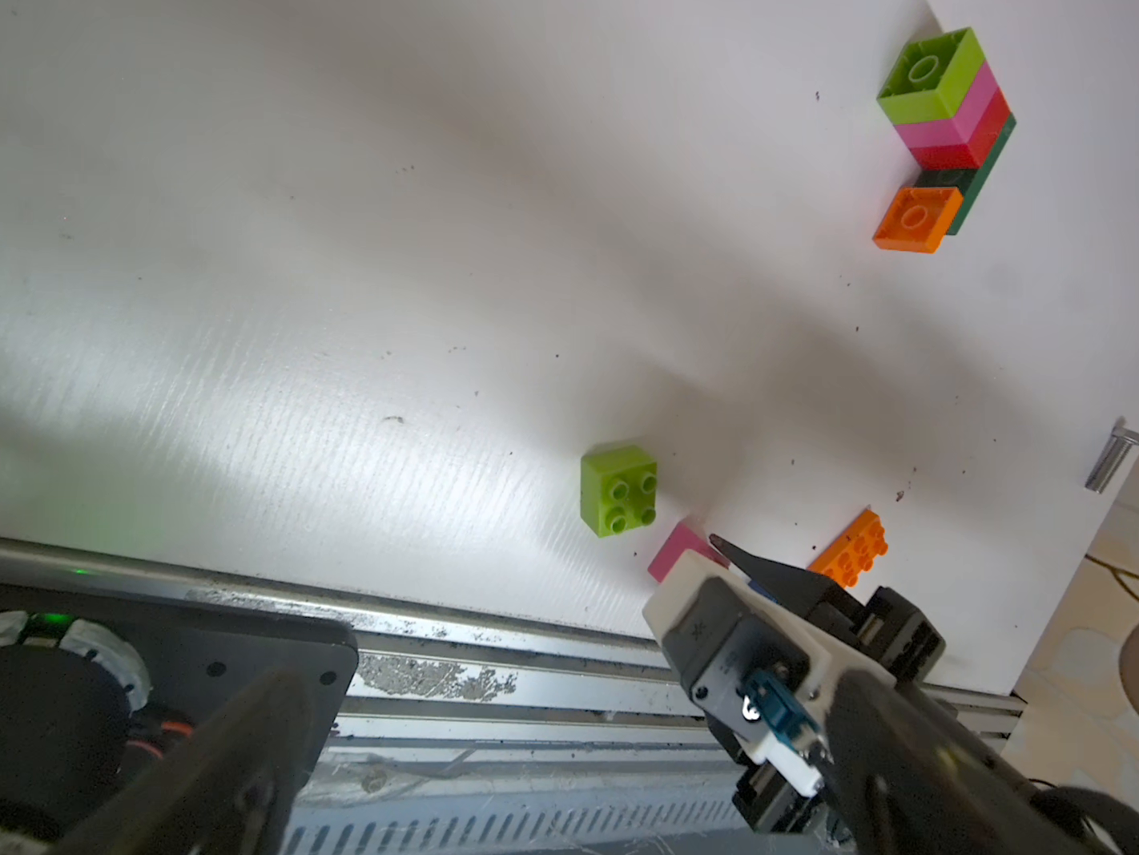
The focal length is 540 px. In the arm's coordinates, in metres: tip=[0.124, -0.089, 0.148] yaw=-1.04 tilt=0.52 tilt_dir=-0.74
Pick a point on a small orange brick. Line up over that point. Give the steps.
Small orange brick: pixel (920, 212)
Where the gripper would land: (398, 426)
Error right in the picture ≈ 0.280 m
Error up in the picture ≈ 0.072 m
Picture right, in the arm's axes = (cos(yaw), sin(yaw)) = (cos(-1.04), sin(-1.04)) = (0.506, -0.862)
Picture up, in the arm's axes = (-sin(yaw), cos(yaw)) = (0.862, 0.506)
Move = error right × picture right + error up × picture up = 0.280 × (0.506, -0.862) + 0.072 × (0.862, 0.506) = (0.204, -0.205) m
Target = tip + move = (0.124, -0.089) + (0.204, -0.205) = (0.328, -0.294) m
Length of the move = √(0.204² + (-0.205)²) = 0.289 m
Lined up already (within 0.02 m)? 0.289 ≥ 0.02, so no
